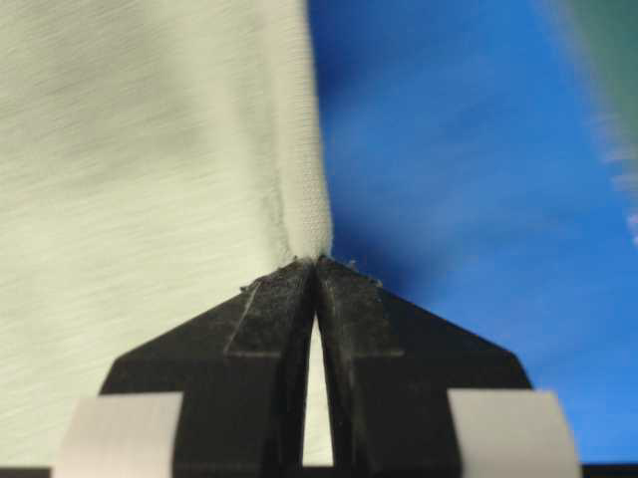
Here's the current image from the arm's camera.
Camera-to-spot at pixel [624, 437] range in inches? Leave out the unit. 9.6
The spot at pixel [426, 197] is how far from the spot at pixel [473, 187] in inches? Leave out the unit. 0.7
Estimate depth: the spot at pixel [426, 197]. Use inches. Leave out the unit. 8.8
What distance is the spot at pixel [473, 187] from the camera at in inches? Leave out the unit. 8.9
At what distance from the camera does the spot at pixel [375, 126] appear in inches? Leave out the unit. 8.6
